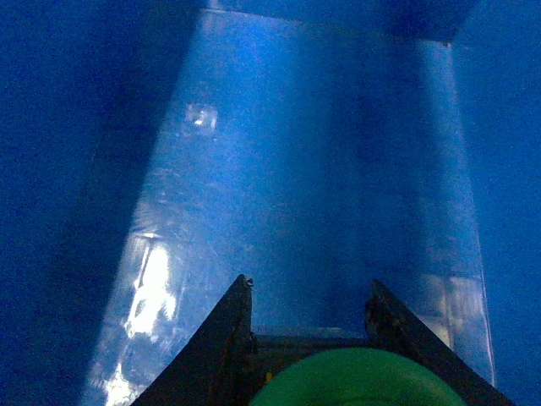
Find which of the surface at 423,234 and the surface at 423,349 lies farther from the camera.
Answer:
the surface at 423,234
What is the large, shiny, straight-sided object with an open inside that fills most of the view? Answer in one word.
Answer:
Bin
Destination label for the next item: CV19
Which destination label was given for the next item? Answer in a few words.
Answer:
CV19
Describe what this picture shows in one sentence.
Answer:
A wrist camera looks down into a shiny blue bin, with dark gripper fingers and a rounded green object at the bottom edge of the view.
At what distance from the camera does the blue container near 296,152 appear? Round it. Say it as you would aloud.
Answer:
twenty-seven centimetres
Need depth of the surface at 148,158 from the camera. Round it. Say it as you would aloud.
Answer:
twenty-six centimetres
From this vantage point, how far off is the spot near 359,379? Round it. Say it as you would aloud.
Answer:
six centimetres
